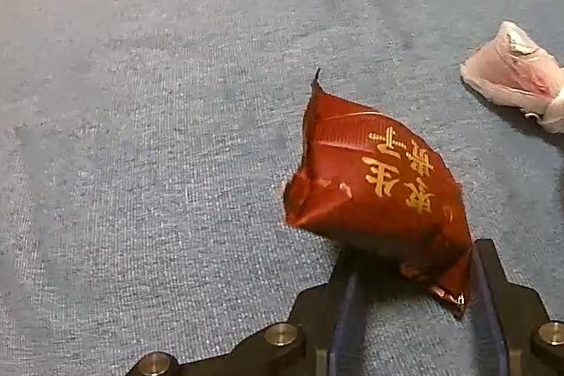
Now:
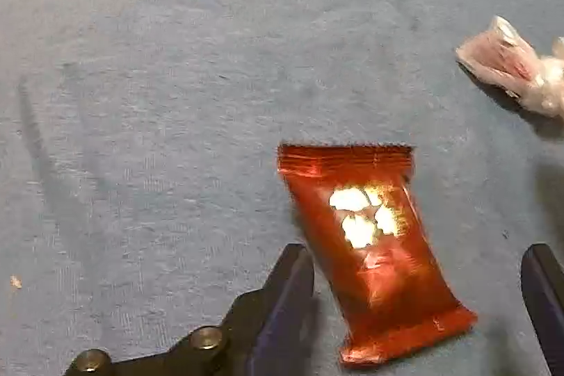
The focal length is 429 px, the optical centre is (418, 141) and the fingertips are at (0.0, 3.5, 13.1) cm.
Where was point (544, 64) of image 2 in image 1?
out of view
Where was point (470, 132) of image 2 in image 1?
[482, 170]
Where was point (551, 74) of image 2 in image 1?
out of view
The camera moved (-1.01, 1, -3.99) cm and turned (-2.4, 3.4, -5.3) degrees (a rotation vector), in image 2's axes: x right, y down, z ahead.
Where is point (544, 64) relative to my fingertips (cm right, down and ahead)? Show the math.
Same point in image 1: out of view, so can't triangulate
Depth ≈ 20.4 cm
Right of the camera ≈ 6.3 cm
Down from the camera ≈ -3.8 cm
From the fingertips = (right, down, depth) - fingertips = (6.3, -3.8, 20.4) - (0.0, 3.5, 13.1) = (6.3, -7.3, 7.3) cm
Would the fingertips close on that exact spot? no
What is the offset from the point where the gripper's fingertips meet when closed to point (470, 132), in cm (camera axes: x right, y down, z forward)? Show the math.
Same point in image 1: (482, 170)
Lens distortion: small
With the camera's turn undone = (482, 170) rotated by (2.4, -3.4, 5.3) degrees = (454, 156)
Shift in y = 156 - 132 = 24 px
Pixels from centre = 156 - 141 = 15 px
Depth = (focal length * move down - pixels from centre * move ahead) / shift = (429 * 1 - 15 * (-3.99)) / 24 = (429 - (-59.85)) / 24 = 488.85 / 24 = 20.4 cm
Right of the camera = (x - centre x) * depth / focal length = (470 - 418) * 20.4 / 429 = 2.5 cm
Down from the camera = (y - centre y) * depth / focal length = (132 - 141) * 20.4 / 429 = -0.4 cm
From the fingertips = (right, down, depth) - fingertips = (2.5, -0.4, 20.4) - (0.0, 3.5, 13.1) = (2.5, -3.9, 7.3) cm
Would the fingertips close on that exact spot? no
